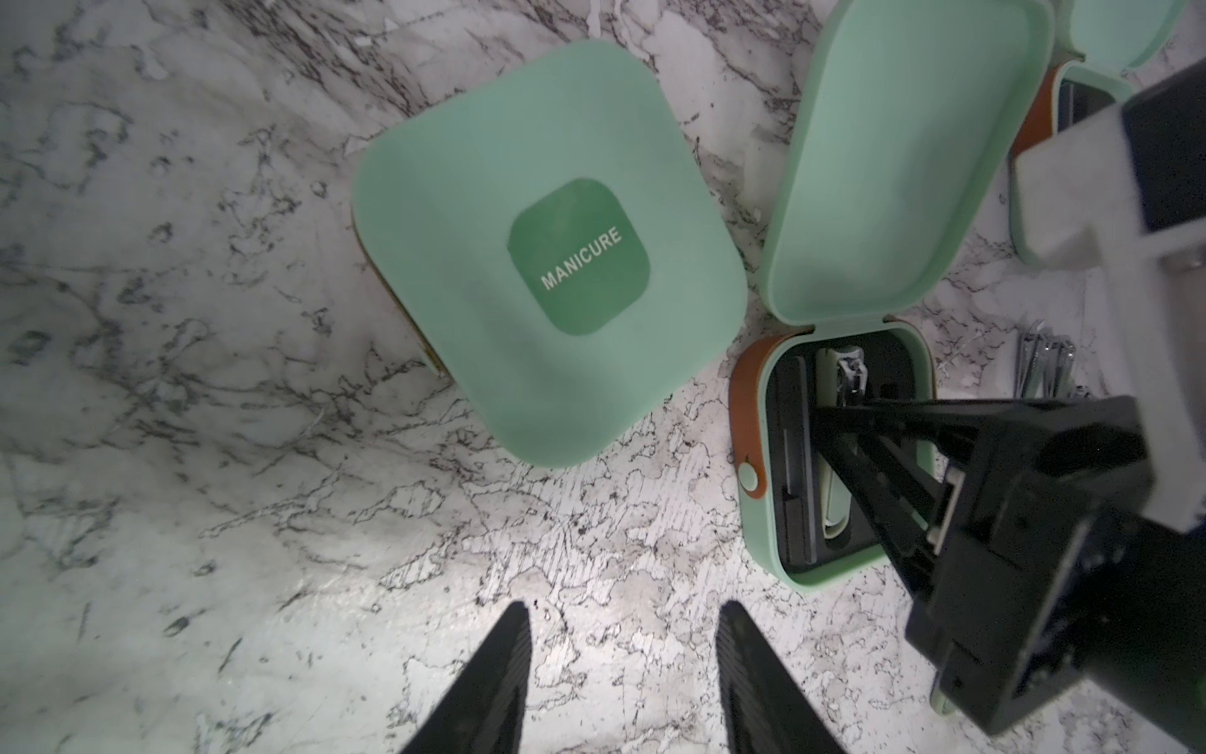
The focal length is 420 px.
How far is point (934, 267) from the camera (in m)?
0.18
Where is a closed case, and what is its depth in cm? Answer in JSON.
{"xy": [548, 262], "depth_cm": 12.7}
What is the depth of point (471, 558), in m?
0.15
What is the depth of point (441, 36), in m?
0.14
